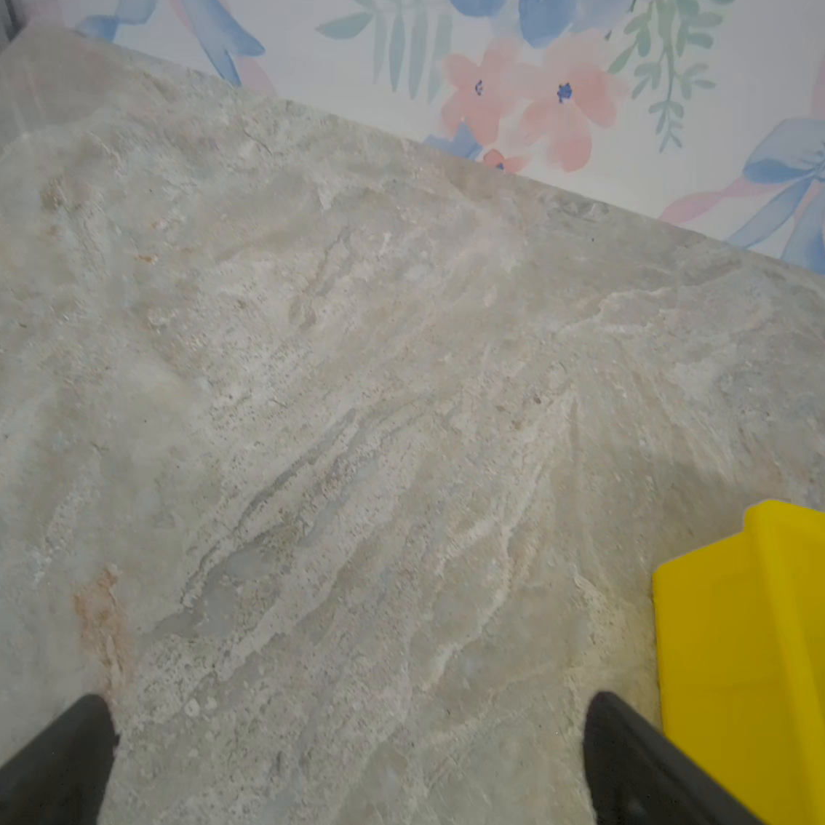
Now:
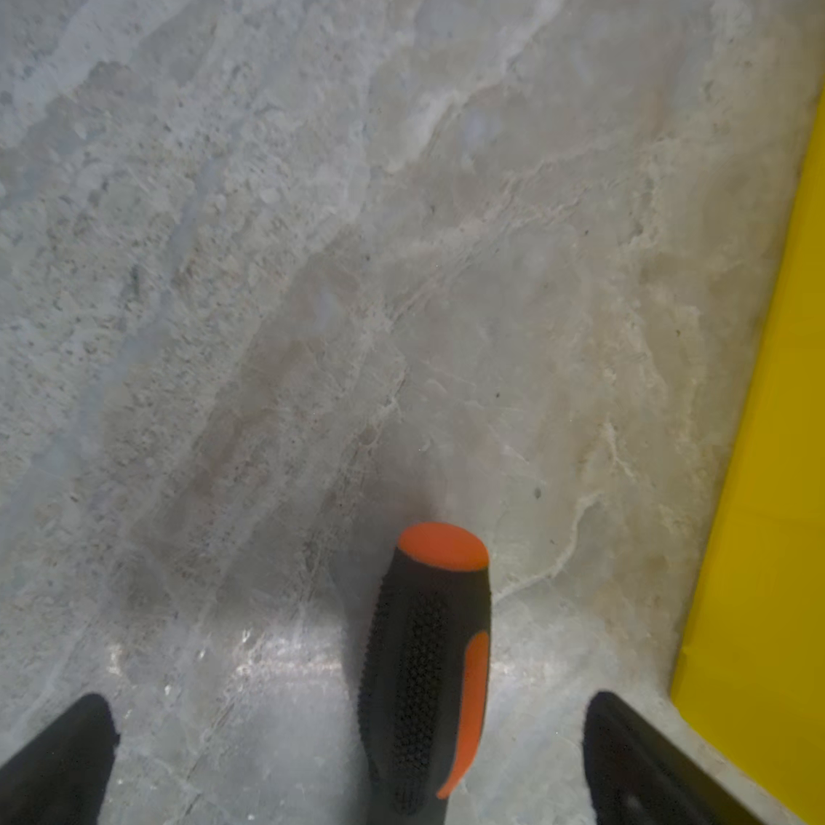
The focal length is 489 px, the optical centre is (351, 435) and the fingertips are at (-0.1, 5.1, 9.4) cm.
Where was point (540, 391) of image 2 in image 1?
out of view
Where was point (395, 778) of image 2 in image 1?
out of view
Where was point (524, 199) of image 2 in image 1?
[500, 705]
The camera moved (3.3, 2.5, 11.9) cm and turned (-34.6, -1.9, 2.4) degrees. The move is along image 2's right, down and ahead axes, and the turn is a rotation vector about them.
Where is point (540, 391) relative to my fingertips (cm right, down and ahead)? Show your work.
Match in image 1: out of view, so can't triangulate
Depth ≈ 13.9 cm
Right of the camera = (x - centre x) · depth / focal length = (540 - 351) · 13.9 / 489 = 5.4 cm
Down from the camera = (y - centre y) · depth / focal length = (391 - 435) · 13.9 / 489 = -1.3 cm
Offset = (right, down, depth) - fingertips = (5.4, -1.3, 13.9) - (-0.1, 5.1, 9.4) = (5.5, -6.4, 4.5) cm
Between the fingers? no
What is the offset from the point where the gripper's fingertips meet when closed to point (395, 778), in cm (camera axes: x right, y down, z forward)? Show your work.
Match in image 1: out of view, so can't triangulate
Depth ≈ 11.9 cm
Right of the camera ≈ 1.1 cm
Down from the camera ≈ 7.8 cm
Offset = (right, down, depth) - fingertips = (1.1, 7.8, 11.9) - (-0.1, 5.1, 9.4) = (1.2, 2.7, 2.5) cm
Between the fingers? no
